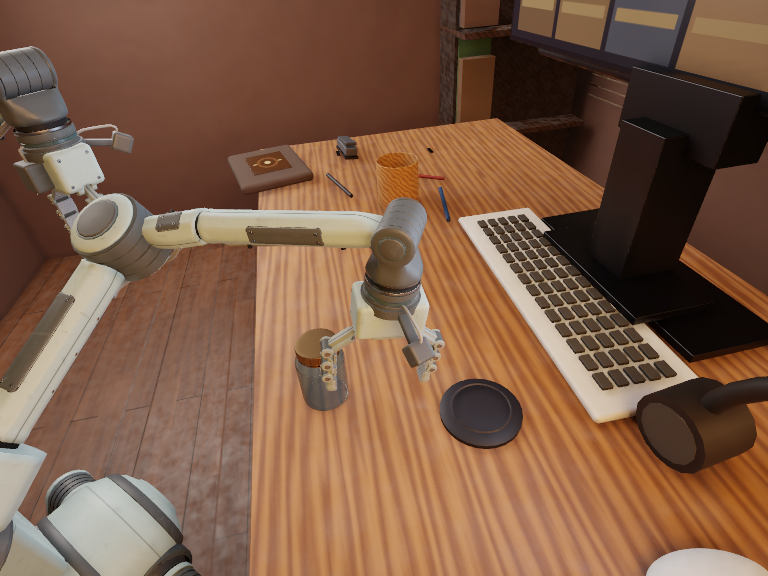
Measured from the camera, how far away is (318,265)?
45.38 inches

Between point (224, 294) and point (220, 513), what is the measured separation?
1.210 metres

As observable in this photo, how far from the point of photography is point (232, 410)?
1.725 metres

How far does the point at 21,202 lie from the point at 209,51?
140.9 centimetres

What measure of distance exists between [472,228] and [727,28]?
0.648 m

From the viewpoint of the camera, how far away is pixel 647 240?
913 mm

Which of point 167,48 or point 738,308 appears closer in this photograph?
point 738,308

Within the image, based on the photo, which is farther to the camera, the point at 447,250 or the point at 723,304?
the point at 447,250

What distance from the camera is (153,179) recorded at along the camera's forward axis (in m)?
2.606

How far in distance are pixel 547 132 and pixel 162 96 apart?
2.216m

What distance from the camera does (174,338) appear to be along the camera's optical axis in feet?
6.840

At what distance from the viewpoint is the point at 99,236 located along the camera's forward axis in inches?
18.96

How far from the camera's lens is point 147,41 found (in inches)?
87.13

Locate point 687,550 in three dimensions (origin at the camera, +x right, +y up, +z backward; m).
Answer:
(0.384, -0.332, -0.554)

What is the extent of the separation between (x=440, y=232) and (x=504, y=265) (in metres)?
0.246

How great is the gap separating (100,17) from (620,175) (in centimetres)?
246.7

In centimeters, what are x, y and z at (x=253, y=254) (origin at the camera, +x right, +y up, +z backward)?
(-78.9, 20.2, -264.9)

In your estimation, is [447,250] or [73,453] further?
[73,453]

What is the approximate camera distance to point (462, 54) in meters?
2.301

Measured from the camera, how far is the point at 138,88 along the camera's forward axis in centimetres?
232.2

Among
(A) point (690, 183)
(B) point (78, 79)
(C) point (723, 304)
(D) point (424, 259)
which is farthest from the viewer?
(B) point (78, 79)

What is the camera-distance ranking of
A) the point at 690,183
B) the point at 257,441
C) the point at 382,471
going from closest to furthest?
1. the point at 382,471
2. the point at 257,441
3. the point at 690,183

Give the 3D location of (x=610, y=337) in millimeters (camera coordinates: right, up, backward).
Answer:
(442, -97, -855)
